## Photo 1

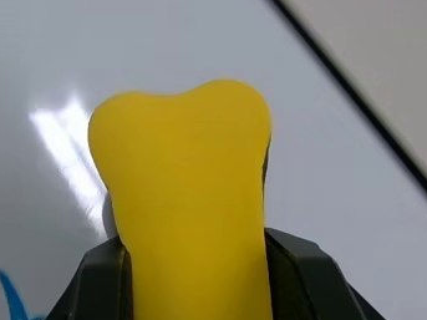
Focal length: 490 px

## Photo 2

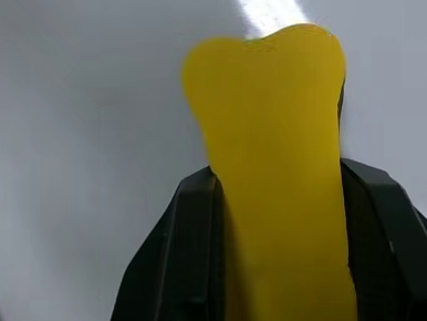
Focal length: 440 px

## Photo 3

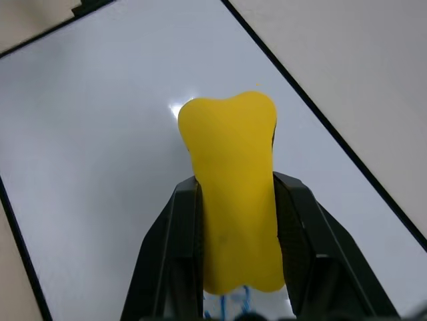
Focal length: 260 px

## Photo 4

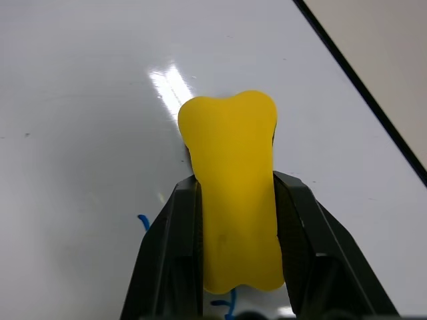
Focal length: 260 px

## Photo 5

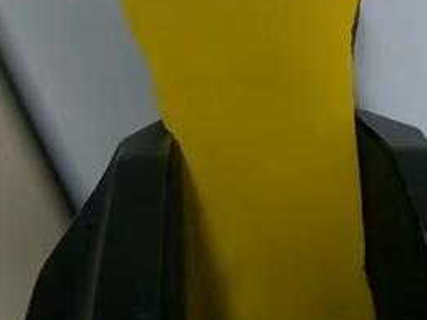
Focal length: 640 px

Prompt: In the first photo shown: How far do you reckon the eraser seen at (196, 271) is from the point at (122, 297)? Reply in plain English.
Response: Approximately 1.8 centimetres.

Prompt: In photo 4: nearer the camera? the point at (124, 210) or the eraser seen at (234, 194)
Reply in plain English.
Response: That would be the eraser seen at (234, 194).

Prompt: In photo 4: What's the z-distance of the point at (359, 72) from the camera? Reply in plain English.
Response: Roughly 14.1 centimetres.

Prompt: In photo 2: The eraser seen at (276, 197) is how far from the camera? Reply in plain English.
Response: The camera is 8.6 centimetres from the eraser seen at (276, 197).

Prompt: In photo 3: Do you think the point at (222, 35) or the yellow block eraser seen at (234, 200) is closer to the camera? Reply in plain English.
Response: Looks like the yellow block eraser seen at (234, 200).

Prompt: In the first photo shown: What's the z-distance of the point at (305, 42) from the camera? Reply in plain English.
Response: About 15.9 centimetres from the camera.

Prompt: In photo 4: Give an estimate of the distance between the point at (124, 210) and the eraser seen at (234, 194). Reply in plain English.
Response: Approximately 5.3 centimetres.

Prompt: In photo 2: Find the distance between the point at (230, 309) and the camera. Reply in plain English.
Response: That's 8.7 centimetres.

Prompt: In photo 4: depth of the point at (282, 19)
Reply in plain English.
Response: About 13.6 centimetres.

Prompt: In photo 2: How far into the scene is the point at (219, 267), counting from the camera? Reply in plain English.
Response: The depth is 7.2 centimetres.

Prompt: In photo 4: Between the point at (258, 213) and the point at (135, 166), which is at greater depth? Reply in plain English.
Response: That would be the point at (135, 166).

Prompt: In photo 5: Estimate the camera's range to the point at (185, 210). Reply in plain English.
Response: About 8.7 centimetres.

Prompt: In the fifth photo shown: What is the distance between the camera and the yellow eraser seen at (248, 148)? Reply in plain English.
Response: Approximately 8.6 centimetres.

